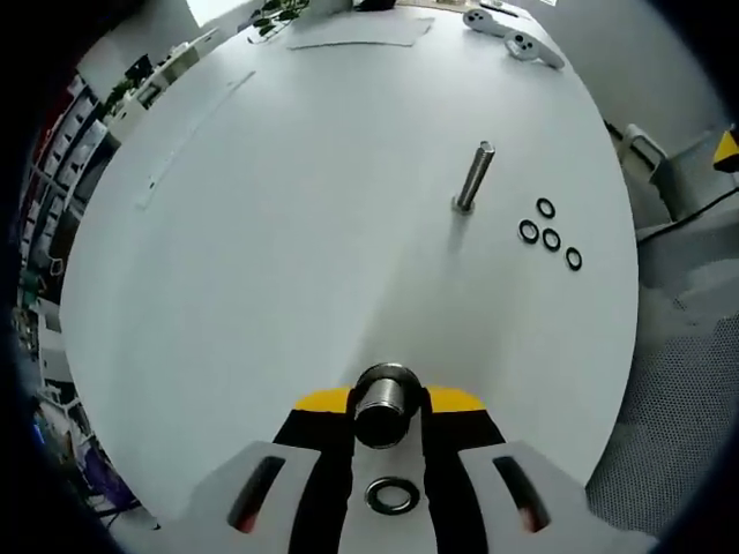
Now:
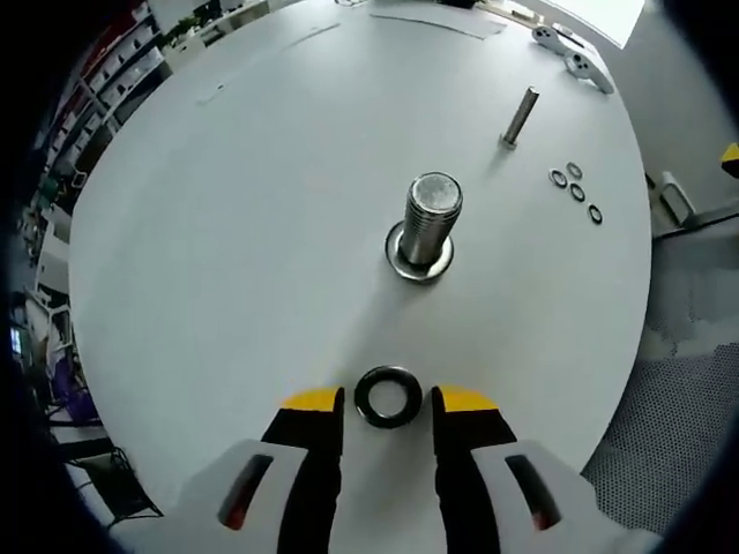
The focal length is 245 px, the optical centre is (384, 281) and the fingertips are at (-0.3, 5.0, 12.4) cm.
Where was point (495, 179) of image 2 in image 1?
[460, 255]
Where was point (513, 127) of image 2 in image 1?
[467, 192]
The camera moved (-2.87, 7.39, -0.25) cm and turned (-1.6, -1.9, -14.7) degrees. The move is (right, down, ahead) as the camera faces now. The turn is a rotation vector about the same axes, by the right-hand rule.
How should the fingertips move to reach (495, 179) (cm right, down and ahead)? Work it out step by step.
Same point in image 1: (460, 255)
Lens distortion: too large to triangulate
Depth by eye ≈ 15.4 cm
Right of the camera ≈ 8.1 cm
Down from the camera ≈ -7.4 cm
Offset = (right, down, depth) - fingertips = (8.1, -7.4, 15.4) - (-0.3, 5.0, 12.4) = (8.4, -12.4, 3.0) cm
Would the fingertips close on that exact spot? no
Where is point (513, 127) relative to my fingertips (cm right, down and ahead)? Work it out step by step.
Same point in image 1: (467, 192)
Lens distortion: too large to triangulate
Depth by eye ≈ 14.2 cm
Right of the camera ≈ 9.9 cm
Down from the camera ≈ -11.9 cm
Offset = (right, down, depth) - fingertips = (9.9, -11.9, 14.2) - (-0.3, 5.0, 12.4) = (10.2, -16.9, 1.8) cm
Would the fingertips close on that exact spot? no
